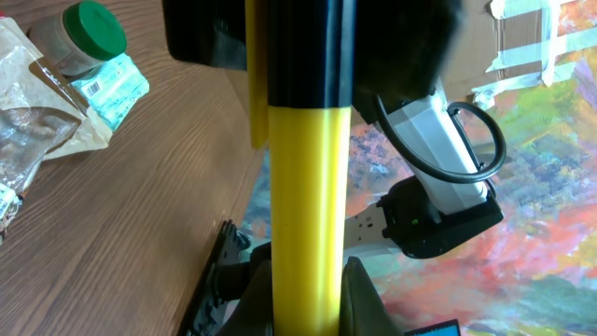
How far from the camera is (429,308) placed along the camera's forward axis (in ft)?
4.818

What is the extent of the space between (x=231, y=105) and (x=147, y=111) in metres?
0.353

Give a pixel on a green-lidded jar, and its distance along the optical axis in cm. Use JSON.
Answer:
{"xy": [91, 34], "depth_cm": 34.7}

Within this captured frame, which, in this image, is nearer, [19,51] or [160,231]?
[19,51]

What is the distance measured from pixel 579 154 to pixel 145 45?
50.90 inches

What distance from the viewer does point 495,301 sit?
1.376m

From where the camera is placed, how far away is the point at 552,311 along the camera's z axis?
1.341 metres

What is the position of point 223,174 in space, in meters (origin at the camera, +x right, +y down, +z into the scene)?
(-0.181, 0.013, 0.721)

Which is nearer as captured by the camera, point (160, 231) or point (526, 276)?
point (160, 231)

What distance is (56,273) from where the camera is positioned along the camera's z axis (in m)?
0.325

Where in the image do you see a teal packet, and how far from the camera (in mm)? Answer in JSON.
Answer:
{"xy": [114, 86], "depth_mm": 440}

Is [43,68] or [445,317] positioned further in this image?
[445,317]

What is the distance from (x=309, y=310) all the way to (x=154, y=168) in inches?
20.06

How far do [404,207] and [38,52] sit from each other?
461mm

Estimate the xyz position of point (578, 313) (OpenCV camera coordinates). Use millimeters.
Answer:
(1224, 633, 1319)

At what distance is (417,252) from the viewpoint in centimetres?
37.2

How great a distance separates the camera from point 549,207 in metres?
1.102

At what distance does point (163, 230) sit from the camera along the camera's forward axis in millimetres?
491

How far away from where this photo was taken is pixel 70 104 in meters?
0.328
